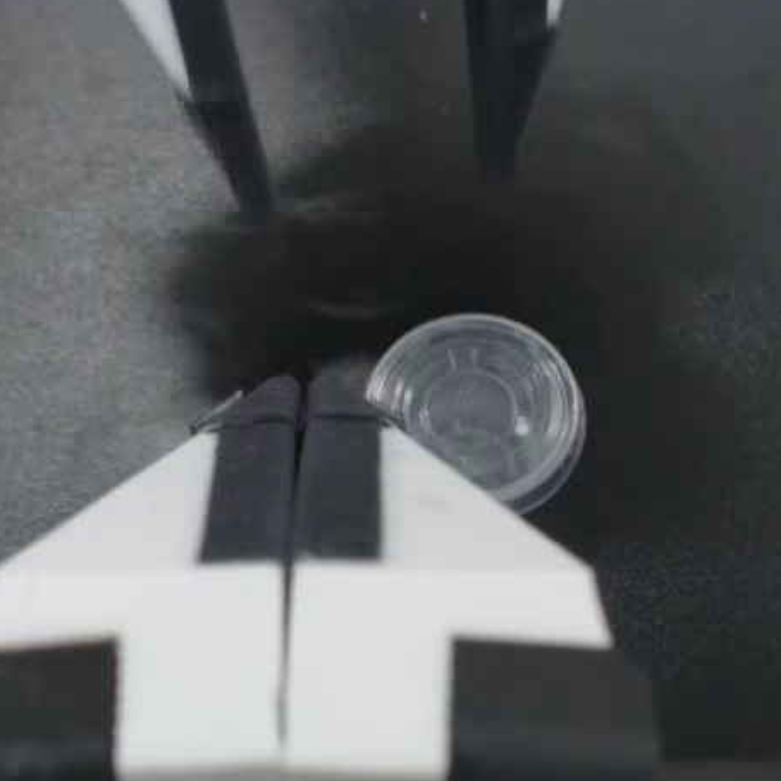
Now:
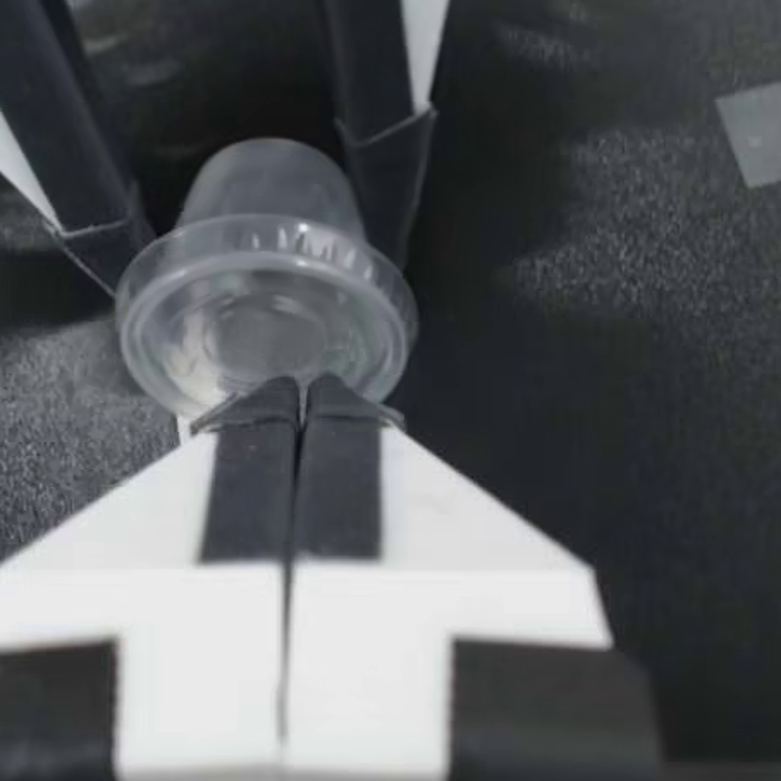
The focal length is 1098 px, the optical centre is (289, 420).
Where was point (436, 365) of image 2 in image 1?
[566, 491]
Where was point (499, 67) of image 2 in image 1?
[621, 277]
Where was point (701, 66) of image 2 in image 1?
[774, 289]
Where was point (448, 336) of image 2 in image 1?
[576, 470]
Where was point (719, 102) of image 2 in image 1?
out of view
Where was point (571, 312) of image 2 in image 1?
[671, 461]
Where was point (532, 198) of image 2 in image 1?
[643, 374]
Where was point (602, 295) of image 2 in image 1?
[695, 450]
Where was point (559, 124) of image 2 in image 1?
[666, 322]
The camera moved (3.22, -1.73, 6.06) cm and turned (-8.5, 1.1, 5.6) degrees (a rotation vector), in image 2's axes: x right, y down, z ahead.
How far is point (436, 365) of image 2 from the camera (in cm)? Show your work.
In image 1: (566, 491)
Lens distortion: small
Without the rotation = (566, 491) rotated by (8.5, -1.1, -5.6) degrees = (542, 302)
Disparity in x = 542 − 436 = 106 px
Pixels from centre = 542 − 289 = 253 px
Depth = (focal length × move right − pixels from centre × move ahead) ÷ disparity = (1098 × 3.22 − 253 × 6.06) ÷ 106 = (3535.56 − 1533.18) ÷ 106 = 2002.38 ÷ 106 = 18.9 cm
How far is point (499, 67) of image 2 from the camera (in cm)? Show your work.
In image 1: (621, 277)
Lens distortion: small
Without the rotation = (621, 277) rotated by (8.5, -1.1, -5.6) degrees = (585, 76)
Disparity in x = 585 − 499 = 86 px
Pixels from centre = 585 − 289 = 296 px
Depth = (focal length × move right − pixels from centre × move ahead) ÷ disparity = (1098 × 3.22 − 296 × 6.06) ÷ 86 = (3535.56 − 1793.76) ÷ 86 = 1741.8 ÷ 86 = 20.3 cm
